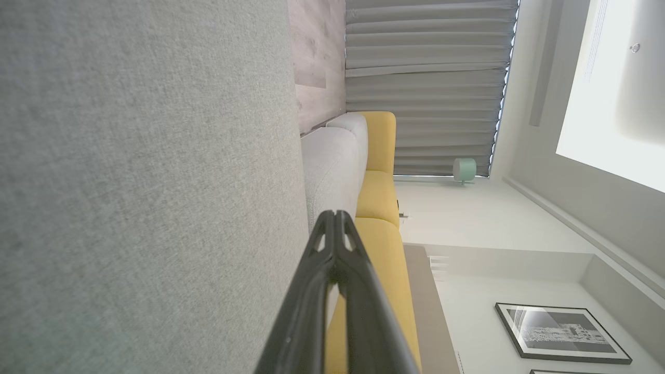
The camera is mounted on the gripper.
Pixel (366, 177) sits 2.56 m from the camera.
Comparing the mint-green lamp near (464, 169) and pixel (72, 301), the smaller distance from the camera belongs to pixel (72, 301).
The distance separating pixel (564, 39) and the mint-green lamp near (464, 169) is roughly 1.63 m.
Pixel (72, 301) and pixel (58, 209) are 0.03 m apart.
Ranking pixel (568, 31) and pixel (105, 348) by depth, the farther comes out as pixel (568, 31).
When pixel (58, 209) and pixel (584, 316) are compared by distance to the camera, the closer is pixel (58, 209).
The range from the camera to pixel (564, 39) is 2.47 m.
